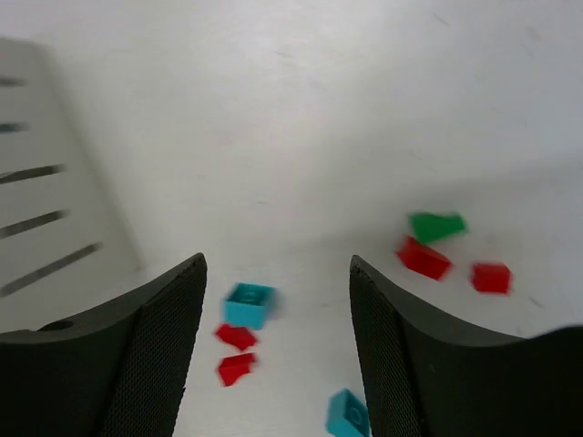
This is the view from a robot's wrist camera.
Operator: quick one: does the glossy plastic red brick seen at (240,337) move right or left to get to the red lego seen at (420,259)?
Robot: right
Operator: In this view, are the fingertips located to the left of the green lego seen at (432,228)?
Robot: yes
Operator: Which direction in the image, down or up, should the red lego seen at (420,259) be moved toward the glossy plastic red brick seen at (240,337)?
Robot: down
